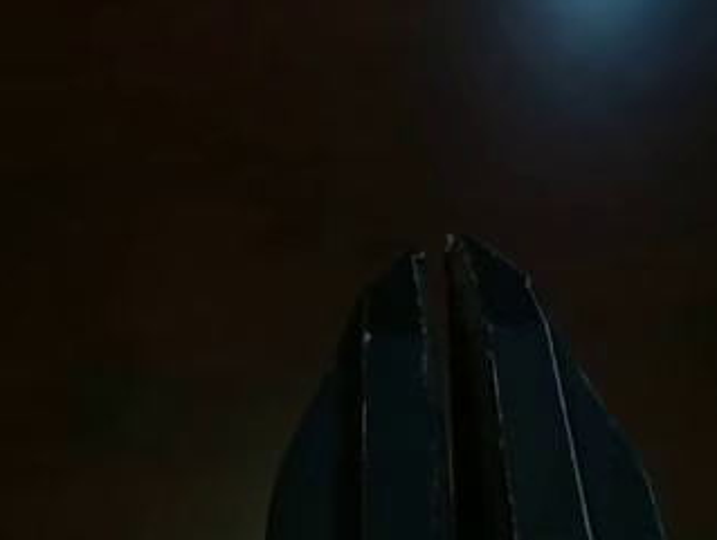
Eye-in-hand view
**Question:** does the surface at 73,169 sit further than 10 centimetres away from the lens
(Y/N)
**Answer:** Y

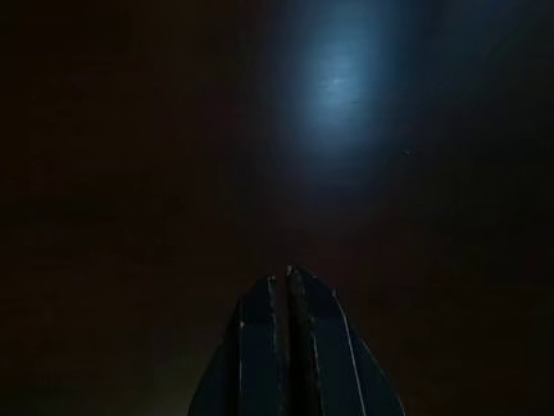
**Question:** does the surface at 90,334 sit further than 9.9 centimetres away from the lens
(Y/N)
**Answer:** Y

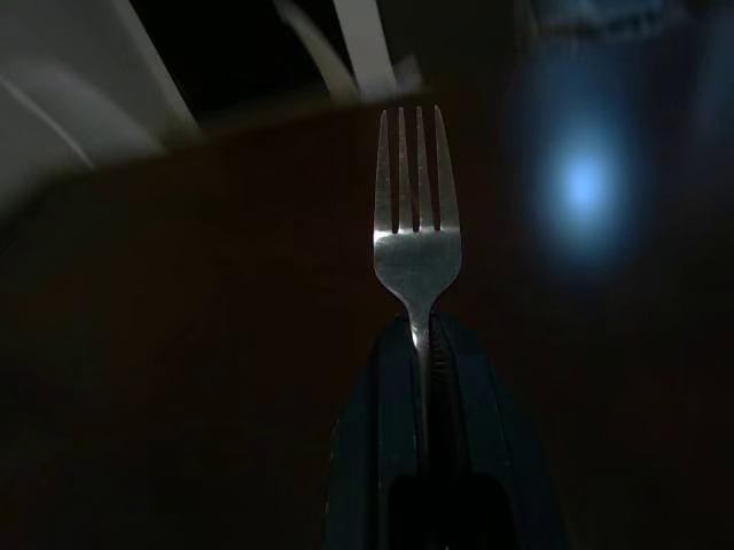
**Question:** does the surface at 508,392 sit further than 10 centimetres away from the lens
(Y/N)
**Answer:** N

